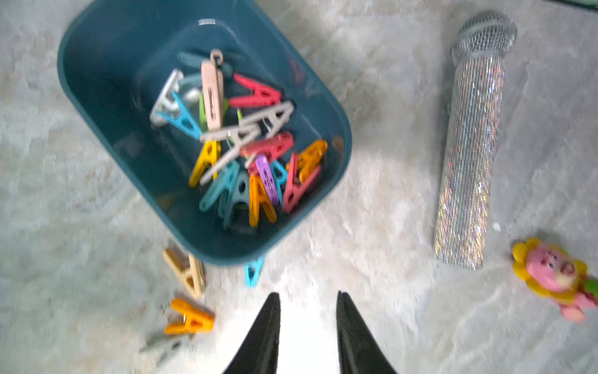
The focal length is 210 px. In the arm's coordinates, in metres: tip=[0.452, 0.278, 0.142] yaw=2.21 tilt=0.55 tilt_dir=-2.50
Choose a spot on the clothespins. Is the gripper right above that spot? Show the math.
Clothespins: pixel (245, 155)
Spot straight below the gripper: (303, 247)
Offset right in the image ≈ -0.056 m
Offset up in the image ≈ 0.087 m
Image right, in the arm's axes = (cos(yaw), sin(yaw)) = (cos(2.21), sin(2.21)) = (-0.597, 0.803)
Image up, in the arm's axes = (-sin(yaw), cos(yaw)) = (-0.803, -0.597)
Move = offset right × image right + offset up × image up = -0.056 × (-0.597, 0.803) + 0.087 × (-0.803, -0.597) = (-0.036, -0.097) m
Goal = tip + move = (0.452, 0.278) + (-0.036, -0.097) = (0.416, 0.181) m
Length of the move = √((-0.036)² + (-0.097)²) = 0.103 m
Lined up (within 0.02 m)? 0.103 ≥ 0.02, so no
